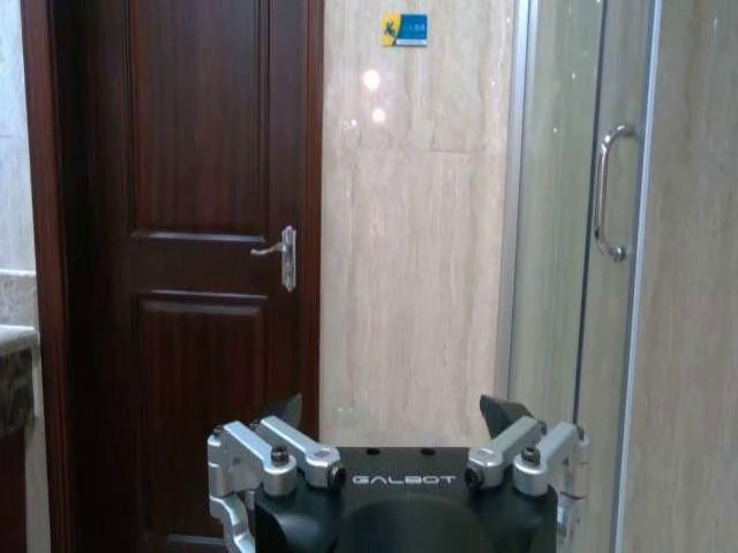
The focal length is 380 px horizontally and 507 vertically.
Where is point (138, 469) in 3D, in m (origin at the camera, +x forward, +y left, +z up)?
(1.208, 0.754, -0.448)

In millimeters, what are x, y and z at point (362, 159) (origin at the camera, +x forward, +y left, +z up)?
(992, 24, 249)

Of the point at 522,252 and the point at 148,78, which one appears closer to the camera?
the point at 522,252

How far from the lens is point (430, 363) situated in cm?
101.9

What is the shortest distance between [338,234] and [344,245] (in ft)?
0.092

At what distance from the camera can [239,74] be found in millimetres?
1093

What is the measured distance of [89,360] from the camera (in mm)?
1164

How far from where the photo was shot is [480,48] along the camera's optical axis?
3.121 ft

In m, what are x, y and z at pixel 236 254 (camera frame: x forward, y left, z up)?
(1.141, 0.410, 0.071)

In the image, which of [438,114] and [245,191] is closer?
[438,114]

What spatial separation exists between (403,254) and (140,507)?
1060 mm

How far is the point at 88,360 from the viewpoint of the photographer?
1.160m

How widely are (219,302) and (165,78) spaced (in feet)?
1.712

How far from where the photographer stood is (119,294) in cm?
117.0

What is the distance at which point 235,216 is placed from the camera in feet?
3.716

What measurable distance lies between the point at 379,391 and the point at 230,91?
2.575 feet

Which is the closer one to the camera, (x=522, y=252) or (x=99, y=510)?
(x=522, y=252)

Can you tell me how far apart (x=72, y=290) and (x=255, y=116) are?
25.92 inches

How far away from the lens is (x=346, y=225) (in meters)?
1.008

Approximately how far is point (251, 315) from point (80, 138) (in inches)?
24.86

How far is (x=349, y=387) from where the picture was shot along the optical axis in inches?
40.90
